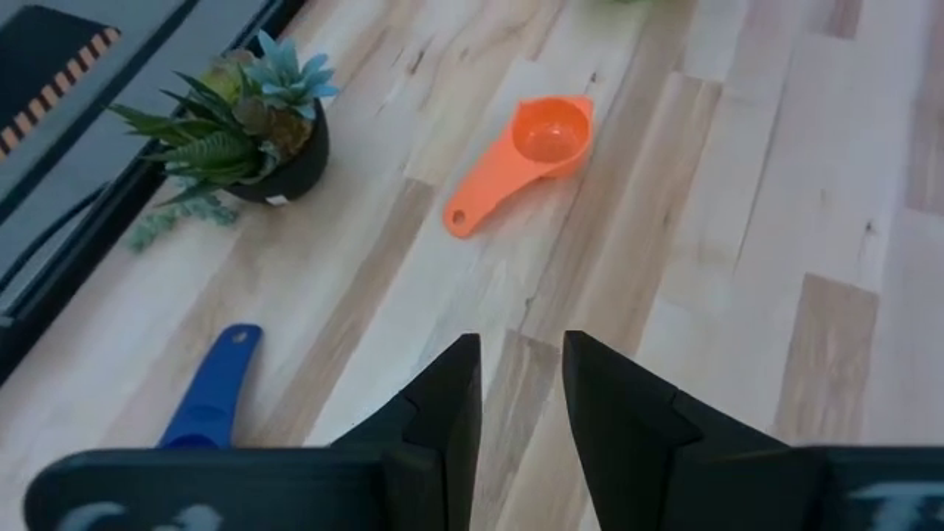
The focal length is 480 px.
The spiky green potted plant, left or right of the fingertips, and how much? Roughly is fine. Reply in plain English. The left-right offset of the spiky green potted plant with respect to the end effector is 0.16 metres left.
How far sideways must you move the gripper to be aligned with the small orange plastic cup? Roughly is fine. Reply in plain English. The left/right displacement of the small orange plastic cup relative to the tool tip is 0.04 metres right.
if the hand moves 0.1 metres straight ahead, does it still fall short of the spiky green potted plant yes
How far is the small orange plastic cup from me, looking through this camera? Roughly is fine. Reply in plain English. From the lens, the small orange plastic cup is about 0.37 metres away.
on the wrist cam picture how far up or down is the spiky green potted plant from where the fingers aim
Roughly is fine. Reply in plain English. Seen from the wrist camera, the spiky green potted plant sits off the gripper axis vertically, at 0.03 metres up.
